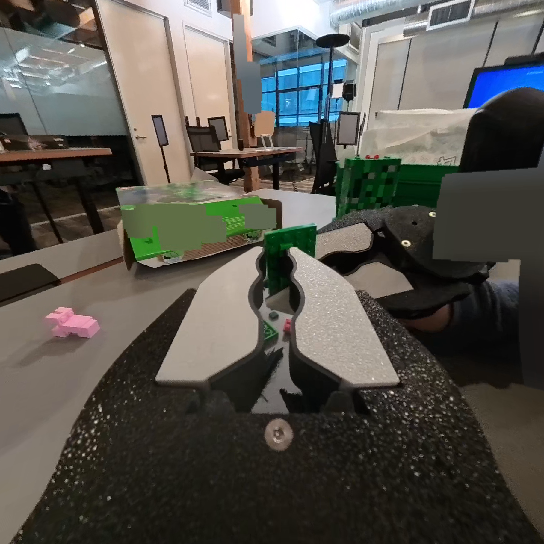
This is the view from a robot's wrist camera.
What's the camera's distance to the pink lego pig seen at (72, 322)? ~9.5 in
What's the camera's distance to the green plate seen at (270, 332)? ~9.1 in
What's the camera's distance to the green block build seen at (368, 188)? ~12.7 in
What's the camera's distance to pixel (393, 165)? ~12.1 in
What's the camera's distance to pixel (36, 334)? ~9.8 in
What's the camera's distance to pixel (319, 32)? ~162.0 in
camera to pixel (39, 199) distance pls ~79.4 in
